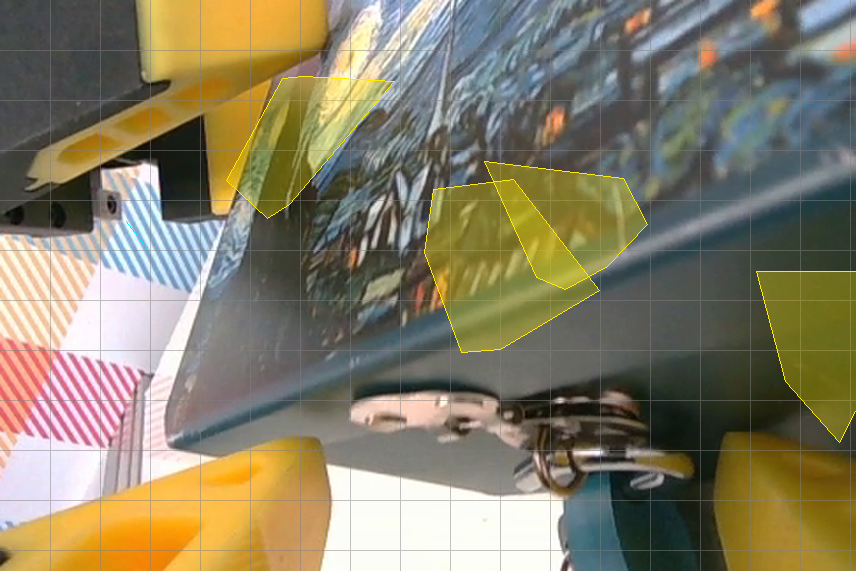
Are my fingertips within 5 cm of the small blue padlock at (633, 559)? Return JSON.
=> {"value": true}
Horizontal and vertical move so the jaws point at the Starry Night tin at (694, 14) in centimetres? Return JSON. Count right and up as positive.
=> {"right_cm": 1.2, "up_cm": 6.3}
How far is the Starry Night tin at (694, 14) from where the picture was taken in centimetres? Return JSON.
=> {"value_cm": 5.1}
